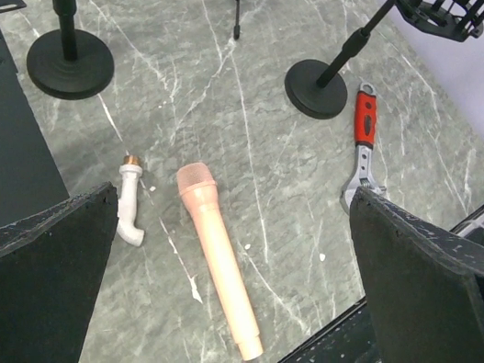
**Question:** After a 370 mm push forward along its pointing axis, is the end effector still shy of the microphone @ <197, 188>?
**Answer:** no

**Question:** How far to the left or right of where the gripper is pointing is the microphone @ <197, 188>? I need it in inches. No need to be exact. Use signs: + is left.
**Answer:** +2

